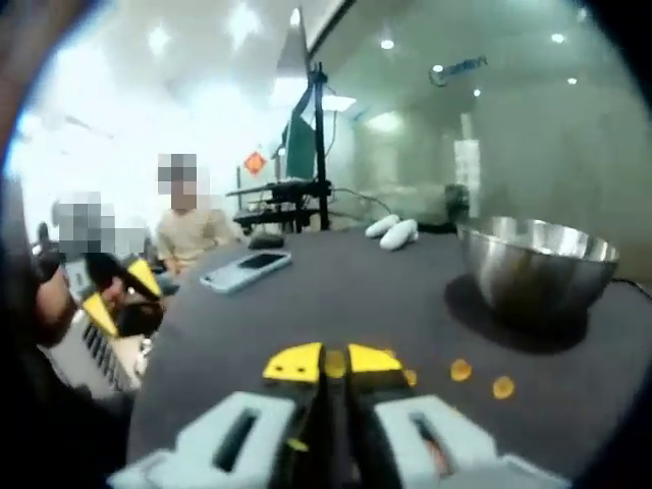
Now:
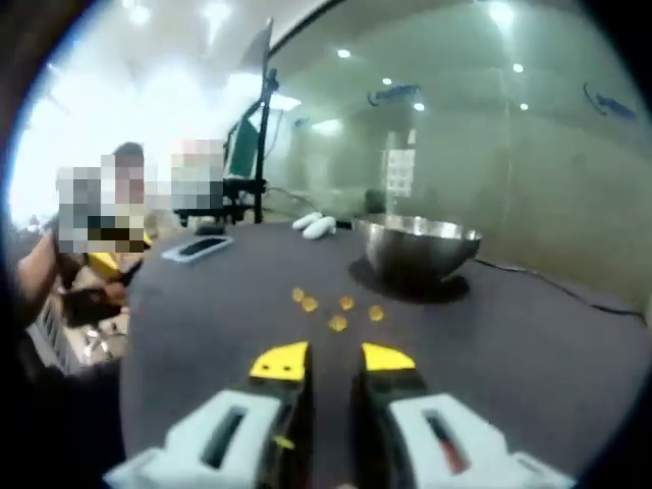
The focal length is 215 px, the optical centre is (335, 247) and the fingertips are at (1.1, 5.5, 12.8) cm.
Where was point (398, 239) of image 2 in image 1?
[527, 261]
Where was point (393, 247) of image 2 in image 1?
[519, 271]
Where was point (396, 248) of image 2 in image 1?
[523, 272]
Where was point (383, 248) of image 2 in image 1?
[504, 272]
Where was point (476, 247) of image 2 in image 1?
[614, 268]
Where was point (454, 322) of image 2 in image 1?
[592, 372]
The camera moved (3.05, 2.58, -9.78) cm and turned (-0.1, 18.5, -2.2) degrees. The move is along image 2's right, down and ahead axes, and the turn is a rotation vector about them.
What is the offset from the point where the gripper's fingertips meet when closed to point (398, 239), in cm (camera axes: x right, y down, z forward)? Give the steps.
Same point in image 1: (527, 261)
Lens distortion: too large to triangulate
Depth ~ 22.9 cm
Right of the camera ~ 7.0 cm
Down from the camera ~ -0.8 cm
From the fingertips = (right, down, depth) - fingertips = (7.0, -0.8, 22.9) - (1.1, 5.5, 12.8) = (5.9, -6.3, 10.1) cm
Would closing now pinch that exact spot? no
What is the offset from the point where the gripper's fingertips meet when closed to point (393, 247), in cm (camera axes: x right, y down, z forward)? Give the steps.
Same point in image 1: (519, 271)
Lens distortion: too large to triangulate
Depth ~ 24.0 cm
Right of the camera ~ 6.7 cm
Down from the camera ~ 0.0 cm
From the fingertips = (right, down, depth) - fingertips = (6.7, 0.0, 24.0) - (1.1, 5.5, 12.8) = (5.6, -5.5, 11.2) cm
Would closing now pinch that exact spot? no
